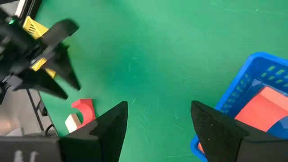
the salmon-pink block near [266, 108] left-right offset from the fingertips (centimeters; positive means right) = 10.7
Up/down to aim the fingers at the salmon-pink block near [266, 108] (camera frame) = down
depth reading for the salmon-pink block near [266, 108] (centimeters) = 13.9
